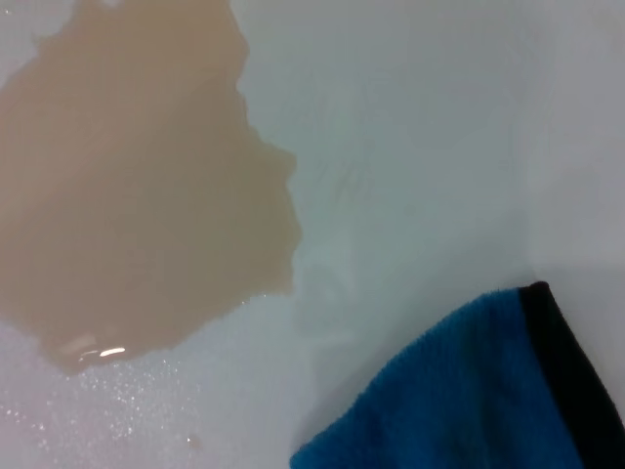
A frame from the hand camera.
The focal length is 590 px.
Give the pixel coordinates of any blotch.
(137, 176)

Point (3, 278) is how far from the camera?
246 mm

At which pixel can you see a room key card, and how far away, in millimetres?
Room key card not visible

